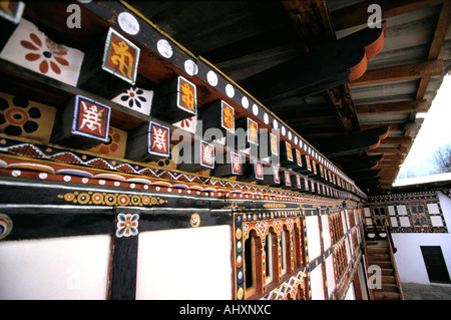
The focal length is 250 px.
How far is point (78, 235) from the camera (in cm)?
115.0
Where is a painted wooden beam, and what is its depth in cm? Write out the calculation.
Position in the image: (318, 68)
Edges: (251, 93), (383, 41)
Size in the image = sqrt((383 - 251)^2 + (93 - 41)^2) = 142 px
Actual size: about 100.0 cm
Depth = focal length * actual size / size in the image = 250 * 100.0 / 142 = 176.1 cm
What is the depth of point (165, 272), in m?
1.483
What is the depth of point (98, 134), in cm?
101.8
